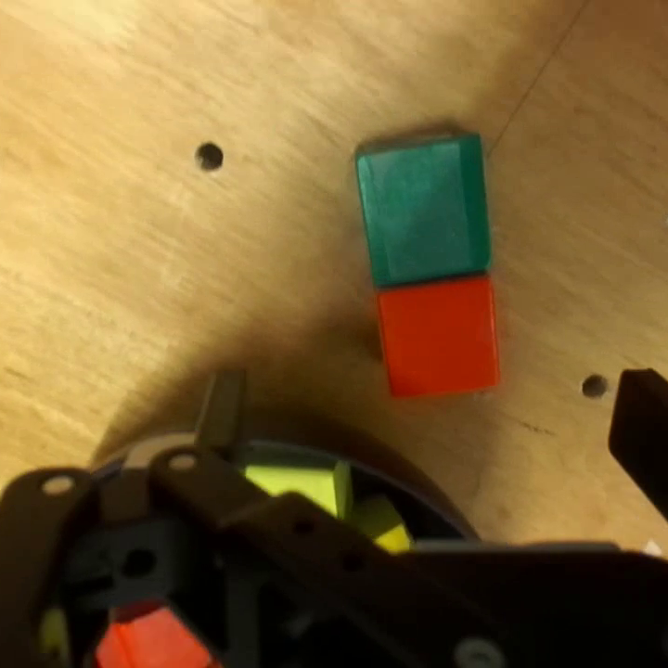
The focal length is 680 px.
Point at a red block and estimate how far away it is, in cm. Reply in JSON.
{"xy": [440, 335], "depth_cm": 21.6}
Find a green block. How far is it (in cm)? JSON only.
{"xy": [426, 210], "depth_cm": 20.3}
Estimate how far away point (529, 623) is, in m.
0.082
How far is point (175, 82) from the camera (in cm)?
22.1
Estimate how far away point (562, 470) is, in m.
0.261
